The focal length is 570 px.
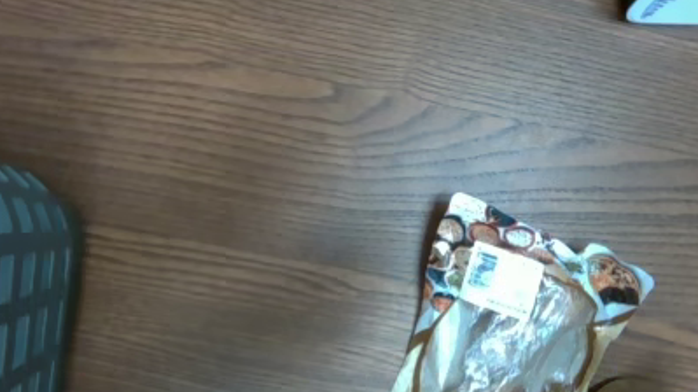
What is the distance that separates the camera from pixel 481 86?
0.395m

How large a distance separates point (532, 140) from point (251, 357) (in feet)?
0.809

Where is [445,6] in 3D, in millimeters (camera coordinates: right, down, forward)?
(67, -130, 397)

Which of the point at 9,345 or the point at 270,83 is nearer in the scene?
the point at 9,345

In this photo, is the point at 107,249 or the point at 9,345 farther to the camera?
the point at 107,249

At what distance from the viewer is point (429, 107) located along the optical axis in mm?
394

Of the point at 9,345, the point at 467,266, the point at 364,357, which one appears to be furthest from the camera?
the point at 364,357

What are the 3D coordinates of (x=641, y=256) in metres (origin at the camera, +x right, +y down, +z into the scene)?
(0.210, 0.043, 0.389)

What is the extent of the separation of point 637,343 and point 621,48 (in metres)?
0.212

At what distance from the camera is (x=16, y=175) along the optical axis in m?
0.320

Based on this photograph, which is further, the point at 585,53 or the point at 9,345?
the point at 585,53

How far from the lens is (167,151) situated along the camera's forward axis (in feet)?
1.296

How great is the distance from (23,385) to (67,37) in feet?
0.733

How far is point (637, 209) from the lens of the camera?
0.391m

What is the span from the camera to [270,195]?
0.393 metres

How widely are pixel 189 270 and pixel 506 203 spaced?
222 millimetres

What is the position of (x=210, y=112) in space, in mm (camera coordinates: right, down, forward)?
(-91, -55, 396)

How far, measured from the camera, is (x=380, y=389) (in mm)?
388

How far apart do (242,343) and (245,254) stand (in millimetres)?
61

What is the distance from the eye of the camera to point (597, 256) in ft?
1.204

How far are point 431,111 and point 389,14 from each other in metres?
0.071

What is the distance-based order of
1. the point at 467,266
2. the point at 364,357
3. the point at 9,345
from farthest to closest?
the point at 364,357, the point at 467,266, the point at 9,345

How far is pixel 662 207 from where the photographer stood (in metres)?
0.390
